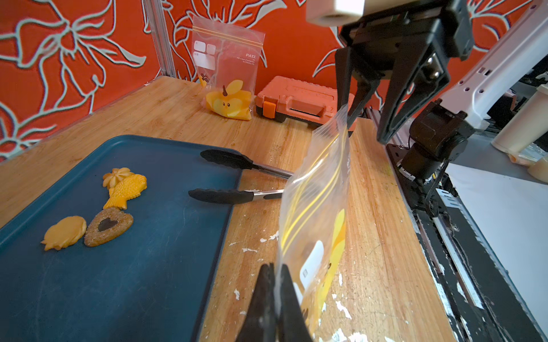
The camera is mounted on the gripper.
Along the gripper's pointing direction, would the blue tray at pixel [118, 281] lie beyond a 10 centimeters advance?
No
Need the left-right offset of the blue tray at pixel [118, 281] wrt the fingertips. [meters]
left by 0.183
